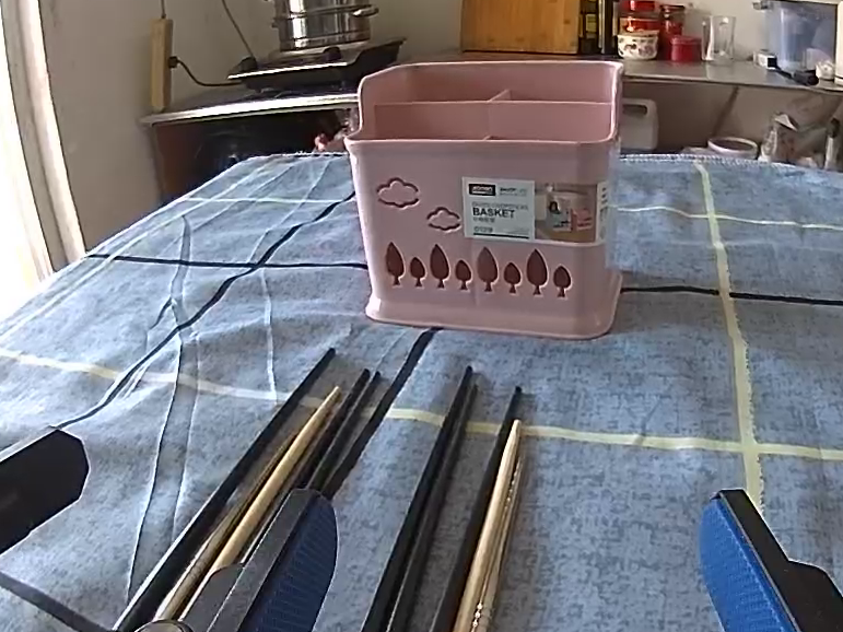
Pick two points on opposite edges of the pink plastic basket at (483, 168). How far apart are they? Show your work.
Actual size ≈ 14.2 cm
Opposite edges: (356, 197), (611, 199)
Size in the image = sqrt((611 - 356)^2 + (199 - 197)^2) = 255 px
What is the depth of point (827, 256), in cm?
44.9
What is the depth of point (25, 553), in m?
0.22
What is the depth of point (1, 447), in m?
0.28
